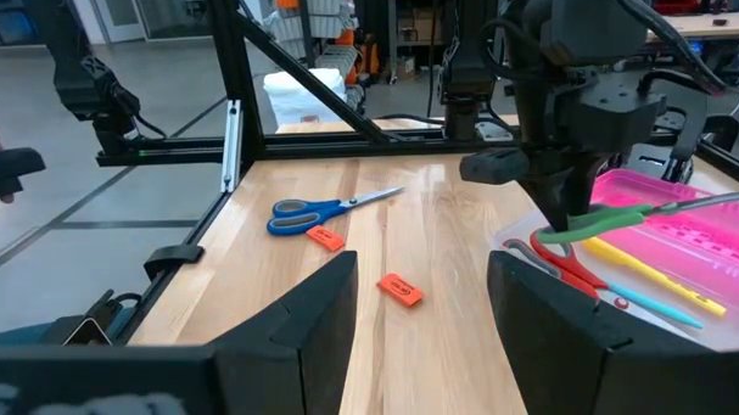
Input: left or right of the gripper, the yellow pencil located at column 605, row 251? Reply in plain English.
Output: Relative to the gripper, the yellow pencil located at column 605, row 251 is on the right.
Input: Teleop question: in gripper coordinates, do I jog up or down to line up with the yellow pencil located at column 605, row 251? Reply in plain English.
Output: To aim directly at the yellow pencil located at column 605, row 251, the end effector must shift, in its own frame, down.
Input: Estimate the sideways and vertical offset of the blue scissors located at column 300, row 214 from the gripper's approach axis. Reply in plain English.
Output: The sideways and vertical offset from the gripper's axis to the blue scissors located at column 300, row 214 is 0.118 m to the left and 0.140 m down.
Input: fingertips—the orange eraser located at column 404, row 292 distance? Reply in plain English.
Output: The distance separating the orange eraser located at column 404, row 292 from the fingertips is 0.279 m.
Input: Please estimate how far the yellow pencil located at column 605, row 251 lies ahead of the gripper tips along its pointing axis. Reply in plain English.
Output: The remaining forward travel before the fingers are even with the yellow pencil located at column 605, row 251 is 0.263 m.
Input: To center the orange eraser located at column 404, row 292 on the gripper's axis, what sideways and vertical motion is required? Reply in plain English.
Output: The sideways and vertical offset from the gripper's axis to the orange eraser located at column 404, row 292 is 0.009 m to the right and 0.163 m down.
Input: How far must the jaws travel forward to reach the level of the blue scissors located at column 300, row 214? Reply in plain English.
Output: Projected onto the approach axis, the distance from the fingertips to the blue scissors located at column 300, row 214 comes to 0.363 m.
